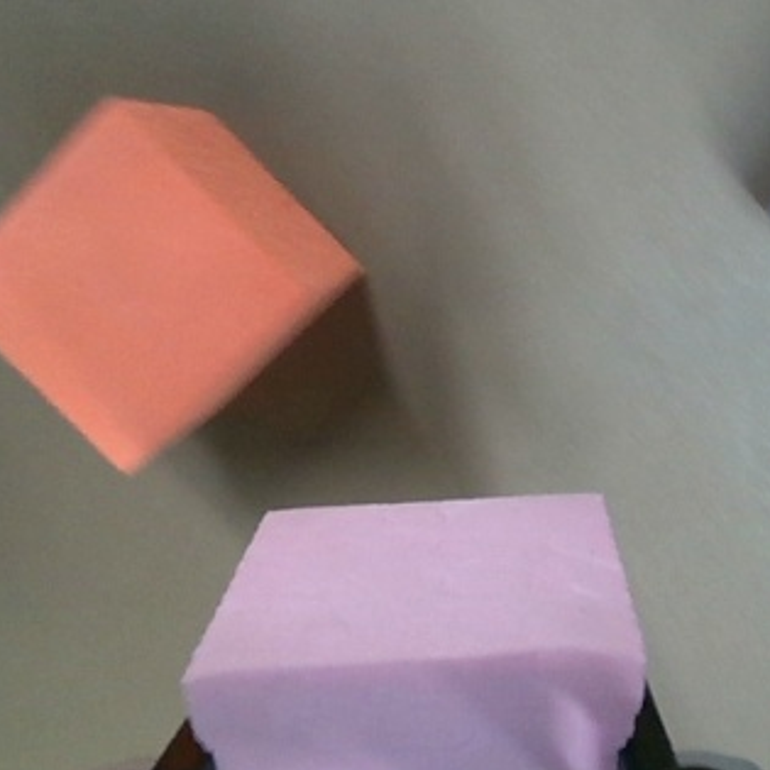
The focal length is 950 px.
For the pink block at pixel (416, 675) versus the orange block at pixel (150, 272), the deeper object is the orange block.
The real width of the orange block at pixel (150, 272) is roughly 79 millimetres.
